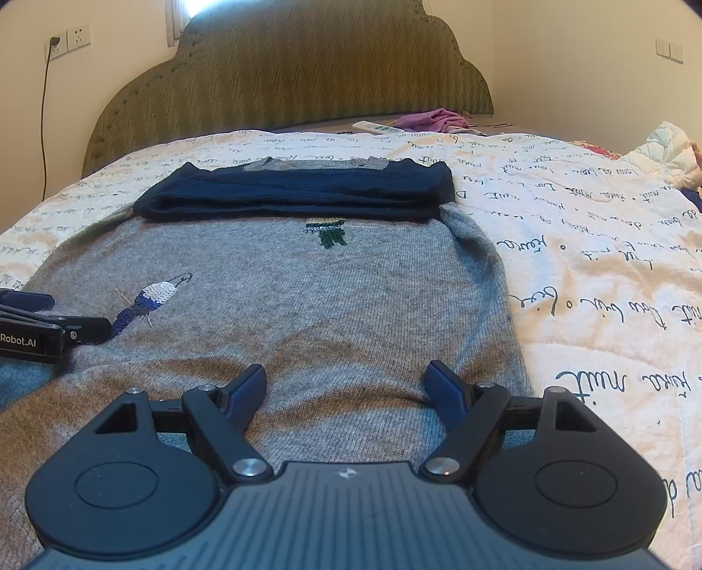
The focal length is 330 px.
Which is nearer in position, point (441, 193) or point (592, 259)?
point (592, 259)

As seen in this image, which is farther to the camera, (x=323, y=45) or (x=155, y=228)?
(x=323, y=45)

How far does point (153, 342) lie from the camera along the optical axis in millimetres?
160

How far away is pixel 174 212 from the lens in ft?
0.971

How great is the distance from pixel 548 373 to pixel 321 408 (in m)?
0.109

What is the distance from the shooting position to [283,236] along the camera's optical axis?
0.256 metres

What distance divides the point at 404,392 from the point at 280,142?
0.580 metres

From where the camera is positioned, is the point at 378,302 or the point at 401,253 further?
the point at 401,253

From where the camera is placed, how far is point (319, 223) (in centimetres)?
27.2

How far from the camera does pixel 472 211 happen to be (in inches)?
11.50

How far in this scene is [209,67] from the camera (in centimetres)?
80.6

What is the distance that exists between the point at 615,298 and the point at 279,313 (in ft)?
0.737

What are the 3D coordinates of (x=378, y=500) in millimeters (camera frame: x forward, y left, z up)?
(49, -5, -36)

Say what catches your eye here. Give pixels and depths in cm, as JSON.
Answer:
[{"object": "crumpled purple cloth", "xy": [432, 119], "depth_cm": 81.9}]

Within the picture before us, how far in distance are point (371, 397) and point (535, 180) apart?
15.74 inches

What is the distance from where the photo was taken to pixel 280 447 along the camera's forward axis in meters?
0.113

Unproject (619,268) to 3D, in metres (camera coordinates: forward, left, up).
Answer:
(0.193, -0.216, 0.021)

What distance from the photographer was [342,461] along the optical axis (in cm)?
10.8
